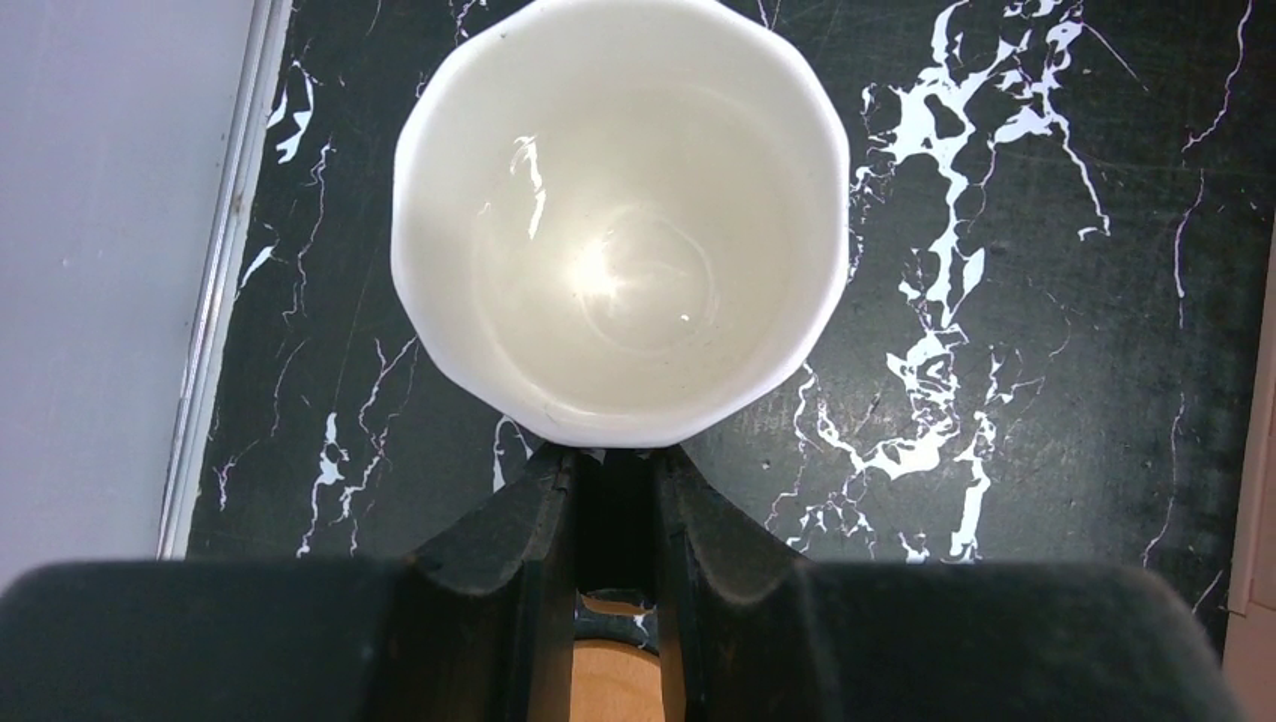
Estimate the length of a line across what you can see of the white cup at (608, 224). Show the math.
Actual span ≈ 7.6 cm
Opposite edges: (393, 224), (846, 224)
Span in the image = 846 − 393 = 453 px
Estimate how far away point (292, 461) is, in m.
0.241
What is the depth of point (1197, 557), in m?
0.214
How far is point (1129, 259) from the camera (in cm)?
21.9
